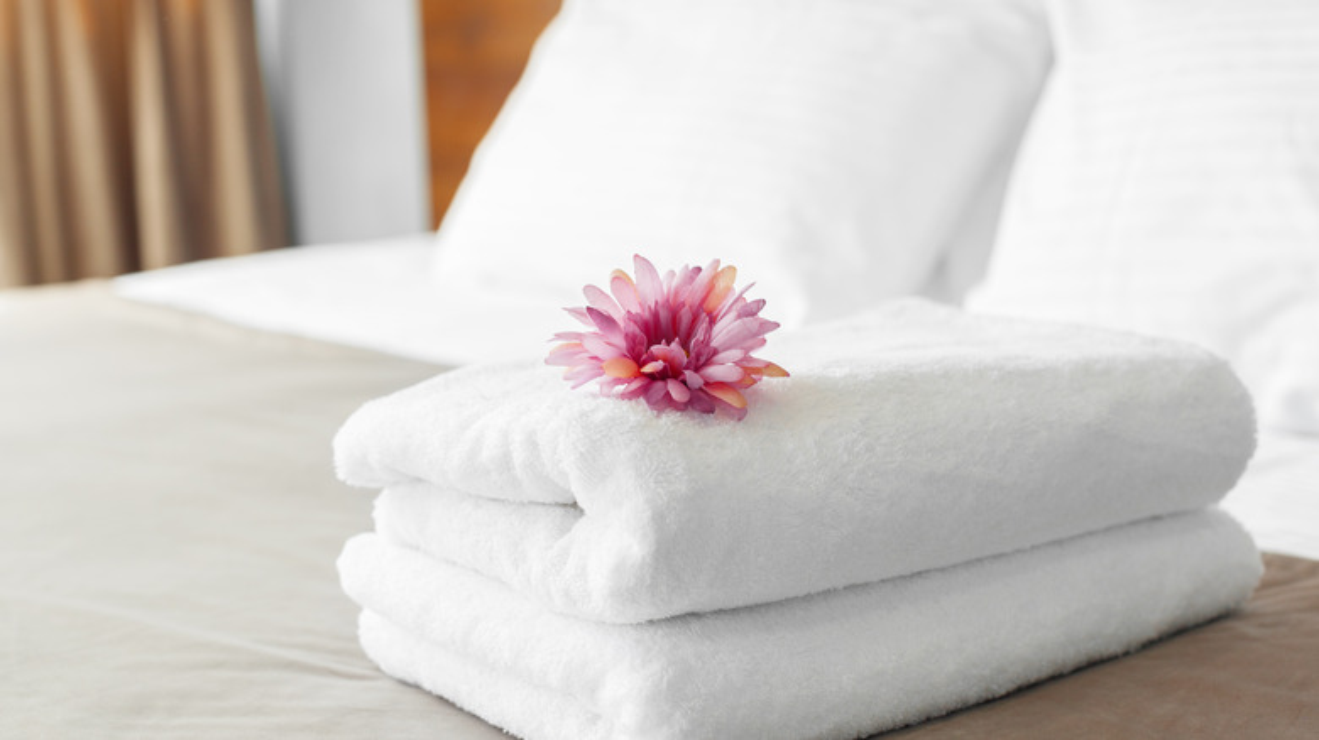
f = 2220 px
What's the real length of the folded white towel located at [802, 463], longest dimension (millimetres)?
Answer: About 359 millimetres
Can you measure the pink flower located at [670, 340] to the folded white towel located at [802, 463] (millimetres)?
Answer: About 72 millimetres
